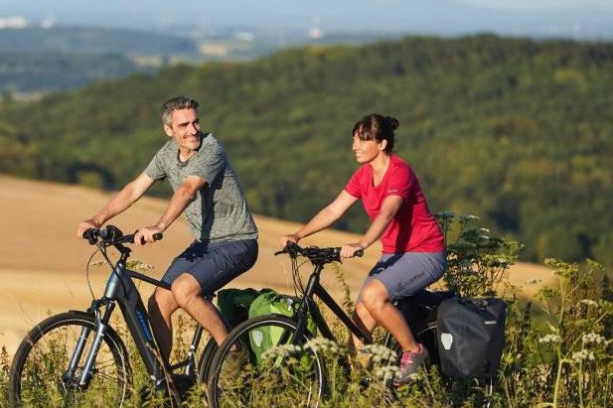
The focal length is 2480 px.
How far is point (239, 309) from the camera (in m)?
12.898
